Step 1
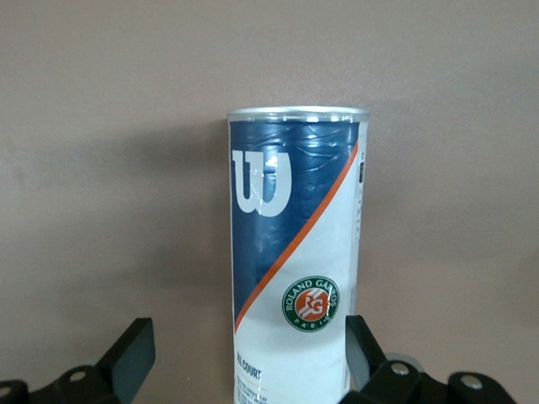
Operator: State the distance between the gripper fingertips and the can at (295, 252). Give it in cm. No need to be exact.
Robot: 4 centimetres
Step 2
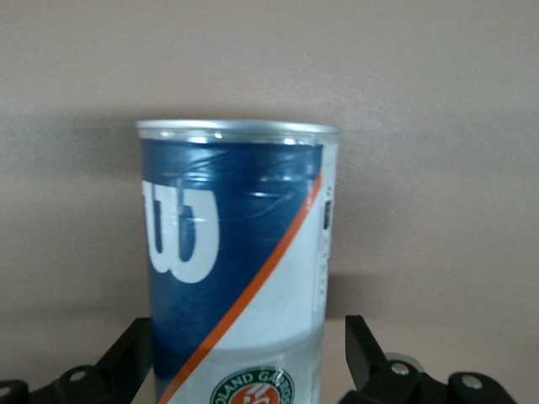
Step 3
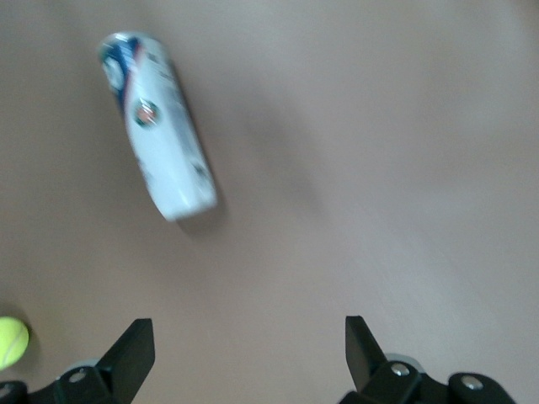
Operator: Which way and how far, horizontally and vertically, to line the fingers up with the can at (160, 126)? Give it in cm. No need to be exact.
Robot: Left: 11 centimetres, then up: 12 centimetres
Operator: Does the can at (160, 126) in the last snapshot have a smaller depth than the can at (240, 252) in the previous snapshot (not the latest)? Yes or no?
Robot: No
